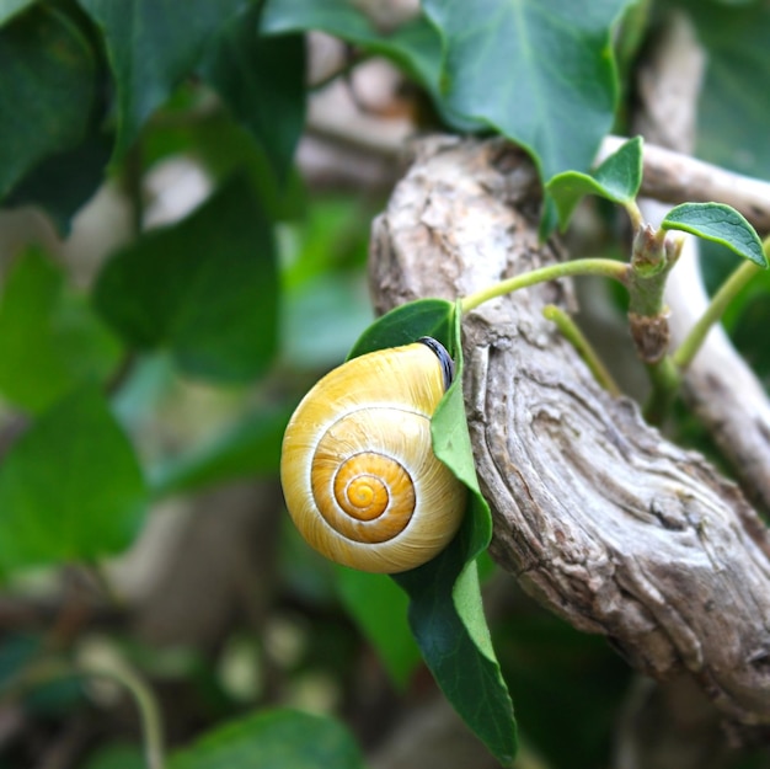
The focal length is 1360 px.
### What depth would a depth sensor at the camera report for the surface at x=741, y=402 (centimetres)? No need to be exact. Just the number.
16

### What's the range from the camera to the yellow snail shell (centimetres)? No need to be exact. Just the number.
13

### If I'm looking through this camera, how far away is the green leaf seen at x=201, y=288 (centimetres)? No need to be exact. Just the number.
22

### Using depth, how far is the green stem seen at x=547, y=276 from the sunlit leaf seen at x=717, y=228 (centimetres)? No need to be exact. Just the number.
2

